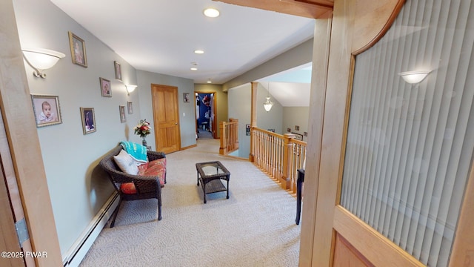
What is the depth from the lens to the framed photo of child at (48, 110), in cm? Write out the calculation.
Opposite edges: (44, 94), (49, 125)
True size parallel to the image plane ≈ 25.2 cm
Size in pixels = √((49 − 44)² + (125 − 94)²) = 31 px
Focal length ≈ 180 px
Depth = focal length × true size / size in pixels = 180 × 25.2 / 31 = 146.3 cm
